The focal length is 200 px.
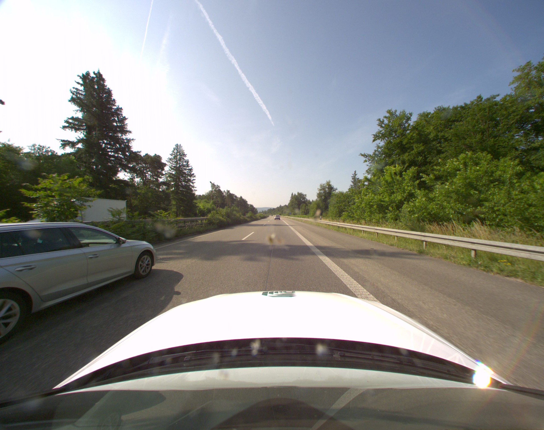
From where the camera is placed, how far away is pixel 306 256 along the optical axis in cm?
724

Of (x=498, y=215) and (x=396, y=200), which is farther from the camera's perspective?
(x=396, y=200)

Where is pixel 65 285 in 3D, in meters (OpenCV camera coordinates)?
(-3.33, 1.12, 3.22)

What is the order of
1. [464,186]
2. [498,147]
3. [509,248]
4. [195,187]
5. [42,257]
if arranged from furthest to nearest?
1. [195,187]
2. [498,147]
3. [464,186]
4. [509,248]
5. [42,257]

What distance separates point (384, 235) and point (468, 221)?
4424mm

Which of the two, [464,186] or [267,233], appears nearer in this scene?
[464,186]

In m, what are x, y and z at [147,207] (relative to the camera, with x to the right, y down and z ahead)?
(-30.30, -1.58, 48.16)

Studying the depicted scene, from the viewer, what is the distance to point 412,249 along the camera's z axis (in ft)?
27.4

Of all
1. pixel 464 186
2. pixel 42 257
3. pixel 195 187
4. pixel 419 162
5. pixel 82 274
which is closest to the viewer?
pixel 42 257

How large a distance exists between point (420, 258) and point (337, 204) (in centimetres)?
2226

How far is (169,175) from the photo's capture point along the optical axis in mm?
68422

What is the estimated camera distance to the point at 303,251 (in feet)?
27.6

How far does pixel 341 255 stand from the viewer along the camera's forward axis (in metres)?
7.43

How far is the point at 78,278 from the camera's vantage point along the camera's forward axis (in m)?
3.47

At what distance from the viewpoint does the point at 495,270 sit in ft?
16.8

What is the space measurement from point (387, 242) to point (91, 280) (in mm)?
11058

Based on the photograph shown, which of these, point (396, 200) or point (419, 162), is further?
point (419, 162)

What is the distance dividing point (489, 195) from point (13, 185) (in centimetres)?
4618

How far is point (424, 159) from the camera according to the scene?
977 inches

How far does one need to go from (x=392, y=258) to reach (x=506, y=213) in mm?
5030

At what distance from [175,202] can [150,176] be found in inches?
786

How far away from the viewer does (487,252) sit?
6.15 meters

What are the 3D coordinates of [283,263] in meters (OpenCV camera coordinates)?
(0.24, 1.52, 6.31)
